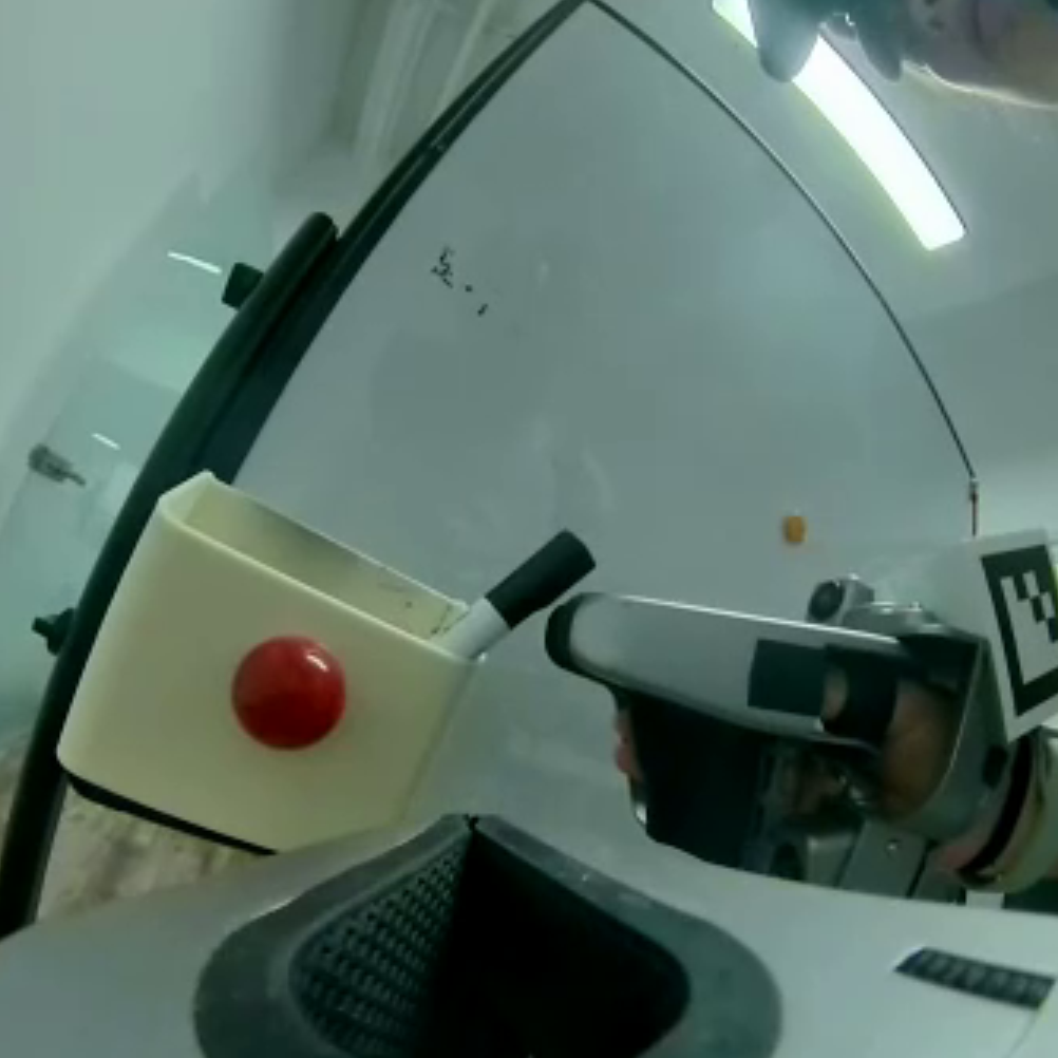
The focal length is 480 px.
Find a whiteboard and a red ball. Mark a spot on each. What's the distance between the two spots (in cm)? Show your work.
Whiteboard: pixel (720, 318), depth ≈ 37.9 cm
Red ball: pixel (286, 688), depth ≈ 11.9 cm
Offset in the image plane ≈ 39.8 cm
Depth offset = 37.9 − 11.9 = 26.0 cm
Total distance = √(offset in the image plane² + depth offset²) = √(39.8² + 26.0²) = 47.5 cm
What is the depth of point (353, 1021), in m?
0.064
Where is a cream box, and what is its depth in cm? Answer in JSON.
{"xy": [166, 657], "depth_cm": 12.3}
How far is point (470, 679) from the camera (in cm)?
16.2
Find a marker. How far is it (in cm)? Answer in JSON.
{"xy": [524, 581], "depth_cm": 17.0}
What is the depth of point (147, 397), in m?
1.360
